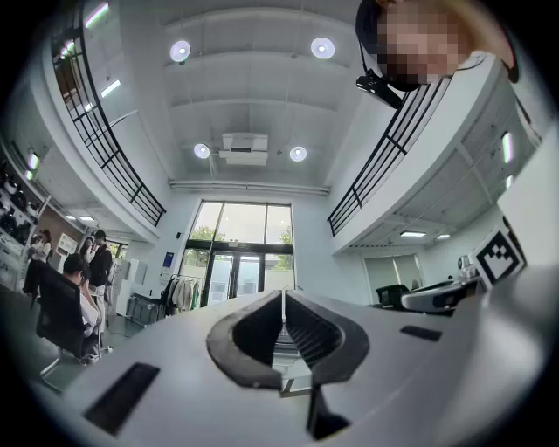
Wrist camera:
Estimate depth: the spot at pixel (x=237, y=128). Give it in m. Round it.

Around 3.8m

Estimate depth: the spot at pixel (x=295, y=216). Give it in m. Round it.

Around 4.5m

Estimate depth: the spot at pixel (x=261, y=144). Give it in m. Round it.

Around 3.7m

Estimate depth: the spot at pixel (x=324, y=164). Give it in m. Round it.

Around 4.7m

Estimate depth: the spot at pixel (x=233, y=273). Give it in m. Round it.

Around 3.6m

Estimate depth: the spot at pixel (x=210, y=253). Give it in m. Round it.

Around 3.7m

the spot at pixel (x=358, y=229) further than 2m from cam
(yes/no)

Yes

